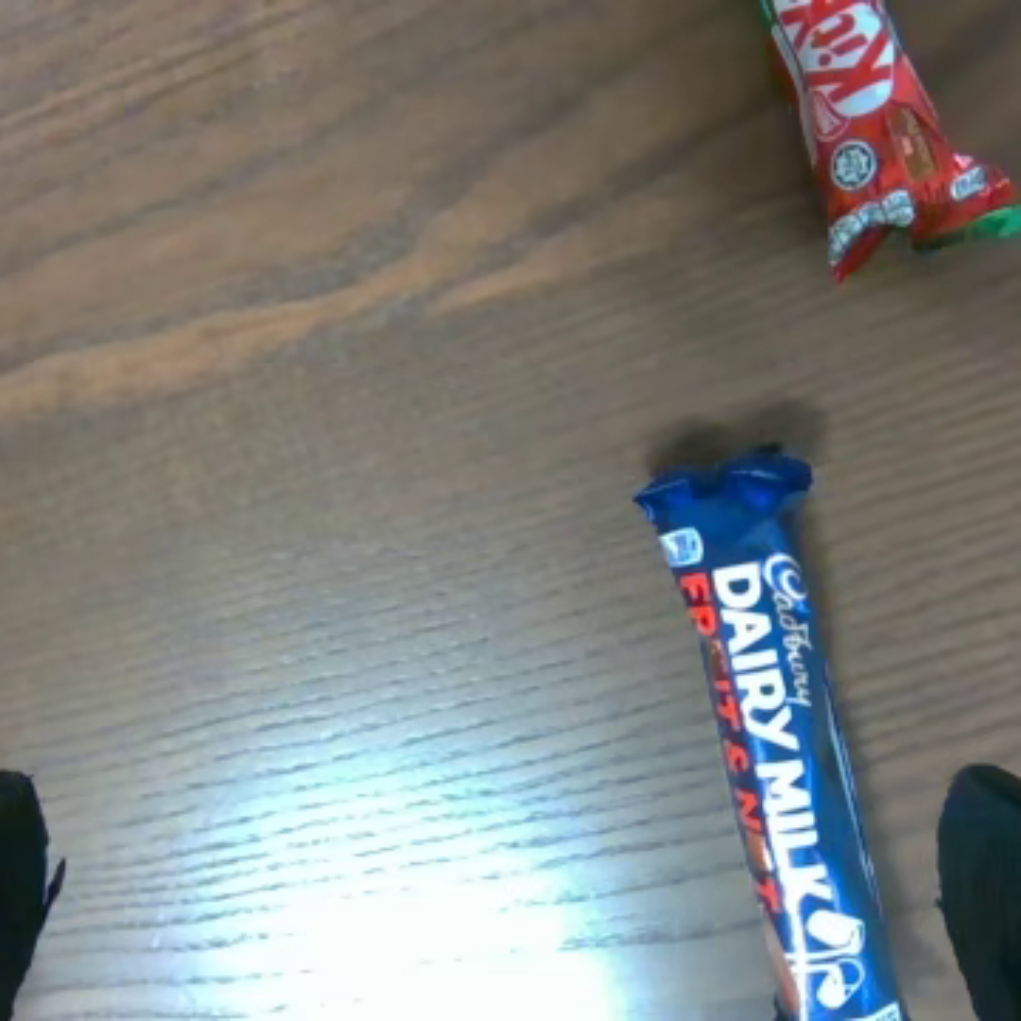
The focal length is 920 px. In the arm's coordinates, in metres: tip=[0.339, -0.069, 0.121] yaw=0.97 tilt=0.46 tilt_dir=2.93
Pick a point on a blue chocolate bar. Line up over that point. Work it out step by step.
Blue chocolate bar: pixel (724, 509)
Going straight down, the gripper lands at: (580, 646)
Gap right in the image ≈ 0.032 m
Gap up in the image ≈ 0.034 m
Image right, in the arm's axes = (cos(yaw), sin(yaw)) = (cos(0.97), sin(0.97)) = (0.565, 0.825)
Image up, in the arm's axes = (-sin(yaw), cos(yaw)) = (-0.825, 0.565)
Move = gap right * image right + gap up * image up = 0.032 * (0.565, 0.825) + 0.034 * (-0.825, 0.565) = (-0.010, 0.046) m
Target = tip + move = (0.339, -0.069) + (-0.010, 0.046) = (0.329, -0.023) m
Length of the move = sqrt((-0.010)^2 + 0.046^2) = 0.047 m
Lined up before the move (within 0.02 m)? 0.047 >= 0.02, so no
